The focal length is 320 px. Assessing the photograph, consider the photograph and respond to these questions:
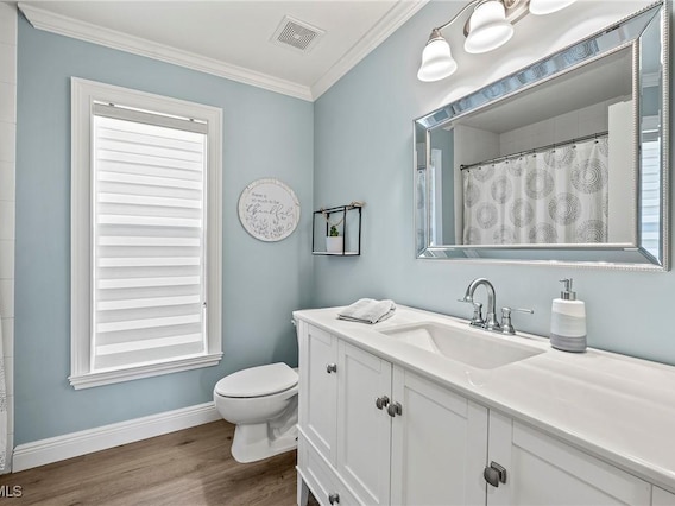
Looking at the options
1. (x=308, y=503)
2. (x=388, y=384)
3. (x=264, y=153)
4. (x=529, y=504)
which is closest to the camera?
(x=529, y=504)

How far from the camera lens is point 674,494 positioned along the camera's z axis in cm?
46

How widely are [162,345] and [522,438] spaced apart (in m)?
2.02

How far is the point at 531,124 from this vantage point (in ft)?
3.81

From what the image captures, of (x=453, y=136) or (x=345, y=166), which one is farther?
(x=345, y=166)

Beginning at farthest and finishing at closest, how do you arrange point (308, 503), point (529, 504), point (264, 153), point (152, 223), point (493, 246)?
point (264, 153)
point (152, 223)
point (308, 503)
point (493, 246)
point (529, 504)

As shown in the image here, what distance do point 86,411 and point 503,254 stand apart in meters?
2.36

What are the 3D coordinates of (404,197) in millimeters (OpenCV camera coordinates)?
(344, -288, 1680)

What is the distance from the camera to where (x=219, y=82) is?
219cm

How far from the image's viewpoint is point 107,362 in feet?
6.02

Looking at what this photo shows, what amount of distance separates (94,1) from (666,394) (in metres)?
2.66

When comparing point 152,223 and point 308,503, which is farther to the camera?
point 152,223

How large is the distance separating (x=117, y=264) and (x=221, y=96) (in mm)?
1319

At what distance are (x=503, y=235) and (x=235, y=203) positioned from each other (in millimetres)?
1709

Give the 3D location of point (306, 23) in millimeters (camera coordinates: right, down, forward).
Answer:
(-182, -1298, 1791)

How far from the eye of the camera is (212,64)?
2.13 meters

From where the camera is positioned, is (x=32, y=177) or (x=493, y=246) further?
(x=32, y=177)

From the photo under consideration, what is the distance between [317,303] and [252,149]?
1.26 meters

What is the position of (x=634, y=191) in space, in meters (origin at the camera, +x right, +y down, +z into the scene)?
(0.81, -0.17, 0.92)

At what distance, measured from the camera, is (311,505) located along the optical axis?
149cm

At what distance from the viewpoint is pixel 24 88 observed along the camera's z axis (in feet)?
5.33

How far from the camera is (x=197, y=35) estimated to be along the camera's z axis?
1867mm

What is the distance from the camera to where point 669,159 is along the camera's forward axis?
2.85ft
